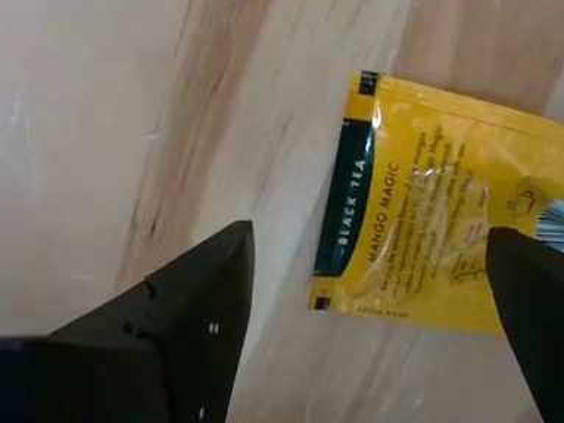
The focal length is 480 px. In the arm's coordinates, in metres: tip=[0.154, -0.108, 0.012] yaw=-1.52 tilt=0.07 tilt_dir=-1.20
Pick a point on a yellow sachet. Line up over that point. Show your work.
Yellow sachet: at (455, 165)
Where the gripper would land: (369, 218)
Gap right in the image ~ 0.021 m
Gap up in the image ~ 0.014 m
Image right, in the arm's axes = (cos(yaw), sin(yaw)) = (cos(-1.52), sin(-1.52)) = (0.051, -0.999)
Image up, in the arm's axes = (-sin(yaw), cos(yaw)) = (0.999, 0.051)
Move = gap right * image right + gap up * image up = 0.021 * (0.051, -0.999) + 0.014 * (0.999, 0.051) = (0.015, -0.020) m
Goal = tip + move = (0.154, -0.108) + (0.015, -0.020) = (0.169, -0.128) m
Length of the move = sqrt(0.015**2 + (-0.020)**2) = 0.025 m
Lined up already (within 0.02 m)? 0.025 >= 0.02, so no
